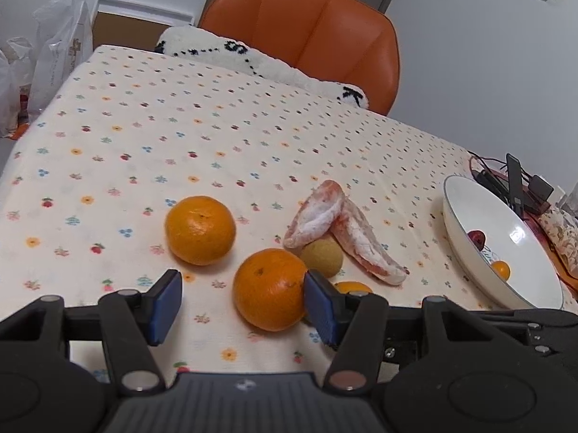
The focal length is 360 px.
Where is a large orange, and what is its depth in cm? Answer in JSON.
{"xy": [268, 294], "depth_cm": 16.5}
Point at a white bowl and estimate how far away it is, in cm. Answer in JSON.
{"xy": [472, 206], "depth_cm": 38.1}
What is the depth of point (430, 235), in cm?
32.9
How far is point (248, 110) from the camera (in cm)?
38.4
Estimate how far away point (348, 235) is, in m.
0.249
